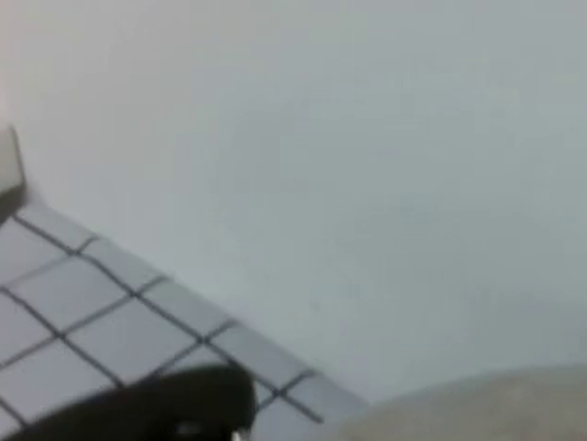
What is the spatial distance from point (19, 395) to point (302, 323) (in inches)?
4.54

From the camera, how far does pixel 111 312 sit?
0.493 meters

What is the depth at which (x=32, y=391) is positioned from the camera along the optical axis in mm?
453

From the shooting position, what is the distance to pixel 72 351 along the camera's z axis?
18.57 inches

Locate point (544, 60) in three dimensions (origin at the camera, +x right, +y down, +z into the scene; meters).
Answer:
(0.070, -0.044, 0.312)

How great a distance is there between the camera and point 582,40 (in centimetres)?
30.1

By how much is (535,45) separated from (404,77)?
5.2 centimetres

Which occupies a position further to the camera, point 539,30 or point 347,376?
point 347,376

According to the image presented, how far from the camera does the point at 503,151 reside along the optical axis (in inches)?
13.21

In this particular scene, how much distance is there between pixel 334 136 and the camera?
15.22 inches

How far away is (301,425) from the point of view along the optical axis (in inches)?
16.89

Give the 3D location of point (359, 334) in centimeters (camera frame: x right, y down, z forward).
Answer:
(2.5, 4.3, 42.4)

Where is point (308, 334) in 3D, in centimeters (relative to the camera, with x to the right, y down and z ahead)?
(0.6, 4.6, 44.8)

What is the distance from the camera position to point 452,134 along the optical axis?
0.347m

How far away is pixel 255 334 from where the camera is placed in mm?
474

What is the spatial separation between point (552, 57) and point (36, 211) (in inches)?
12.46

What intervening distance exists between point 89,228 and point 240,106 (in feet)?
0.503

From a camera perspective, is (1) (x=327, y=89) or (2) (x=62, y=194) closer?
(1) (x=327, y=89)

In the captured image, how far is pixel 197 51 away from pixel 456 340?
14.3cm

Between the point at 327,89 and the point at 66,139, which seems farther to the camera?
the point at 66,139

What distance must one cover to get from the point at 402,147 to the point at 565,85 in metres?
0.069
